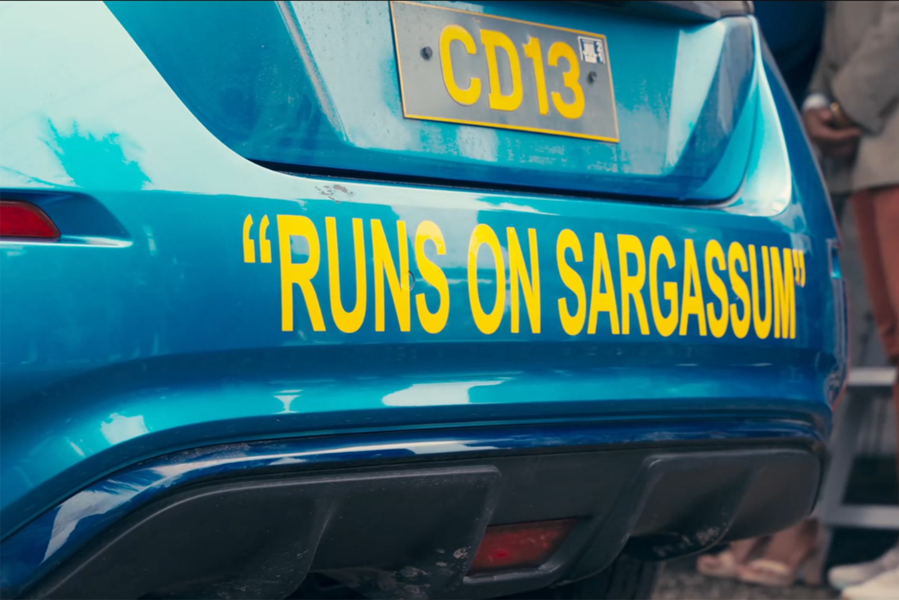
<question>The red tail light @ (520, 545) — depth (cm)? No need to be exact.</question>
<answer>224 centimetres, roughly.</answer>
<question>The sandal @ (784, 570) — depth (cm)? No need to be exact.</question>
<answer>321 centimetres, roughly.</answer>
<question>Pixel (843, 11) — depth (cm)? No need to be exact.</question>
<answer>304 centimetres, roughly.</answer>
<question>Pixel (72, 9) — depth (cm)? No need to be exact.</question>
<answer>194 centimetres, roughly.</answer>
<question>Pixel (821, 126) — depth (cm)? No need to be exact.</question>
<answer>309 centimetres, roughly.</answer>
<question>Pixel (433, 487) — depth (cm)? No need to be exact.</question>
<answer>204 centimetres, roughly.</answer>
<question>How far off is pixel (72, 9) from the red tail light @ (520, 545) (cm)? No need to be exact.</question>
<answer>Looks like 97 centimetres.</answer>
